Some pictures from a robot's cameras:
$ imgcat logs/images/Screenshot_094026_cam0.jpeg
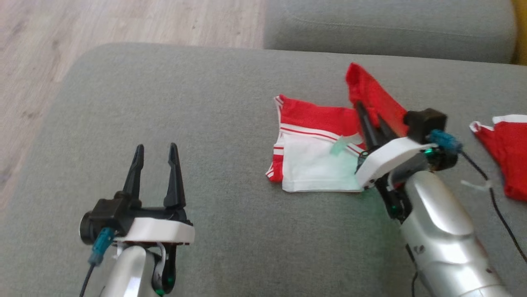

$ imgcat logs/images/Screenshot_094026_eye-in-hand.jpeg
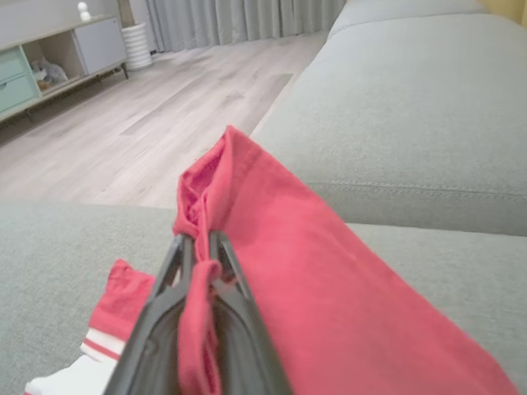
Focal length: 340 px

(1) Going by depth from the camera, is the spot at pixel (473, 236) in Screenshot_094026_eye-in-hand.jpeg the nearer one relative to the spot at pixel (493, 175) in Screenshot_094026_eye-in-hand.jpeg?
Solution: Yes.
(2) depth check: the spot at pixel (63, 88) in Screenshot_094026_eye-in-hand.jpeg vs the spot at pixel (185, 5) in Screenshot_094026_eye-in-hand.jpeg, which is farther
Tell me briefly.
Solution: That would be the spot at pixel (185, 5) in Screenshot_094026_eye-in-hand.jpeg.
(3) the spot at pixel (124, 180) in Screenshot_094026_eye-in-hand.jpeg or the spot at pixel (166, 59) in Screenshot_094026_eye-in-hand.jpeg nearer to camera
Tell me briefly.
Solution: The spot at pixel (124, 180) in Screenshot_094026_eye-in-hand.jpeg is in front.
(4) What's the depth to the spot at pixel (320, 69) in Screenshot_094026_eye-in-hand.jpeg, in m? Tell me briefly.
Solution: Estimated at 0.86 metres.
